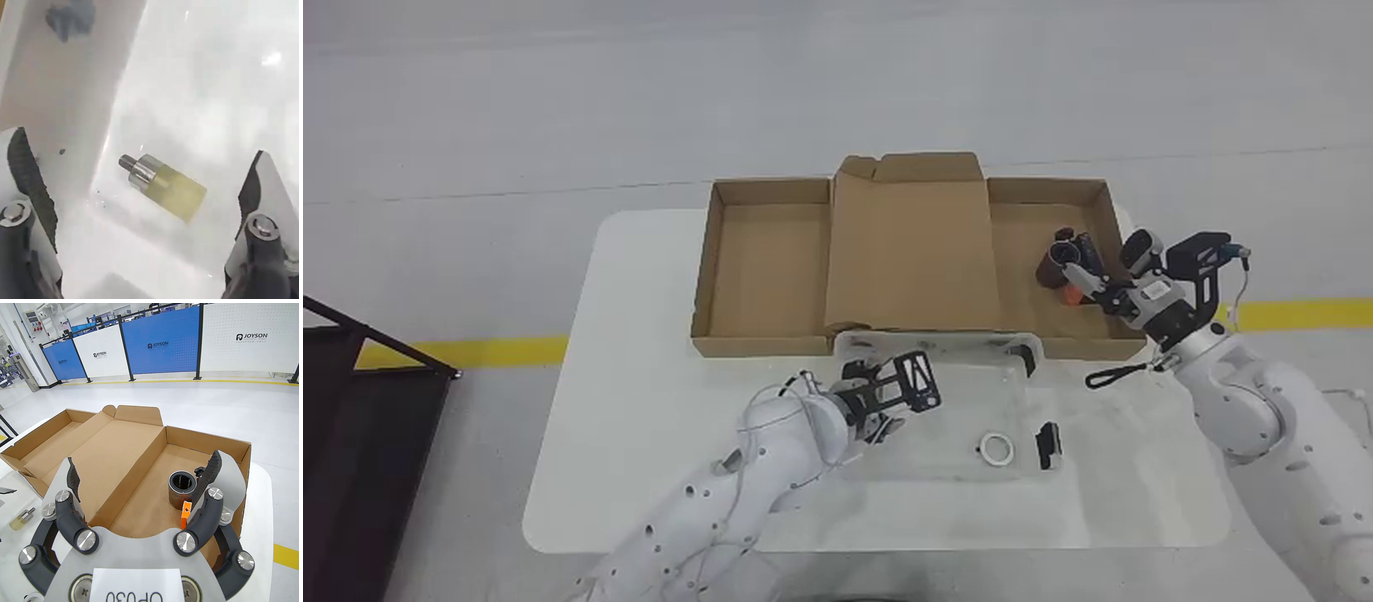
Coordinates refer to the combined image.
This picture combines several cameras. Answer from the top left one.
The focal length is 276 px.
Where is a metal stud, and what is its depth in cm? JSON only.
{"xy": [164, 183], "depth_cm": 18.3}
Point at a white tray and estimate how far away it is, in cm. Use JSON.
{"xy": [296, 98], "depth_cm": 15.9}
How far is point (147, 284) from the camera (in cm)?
20.3
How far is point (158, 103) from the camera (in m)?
0.193
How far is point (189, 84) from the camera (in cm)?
18.3
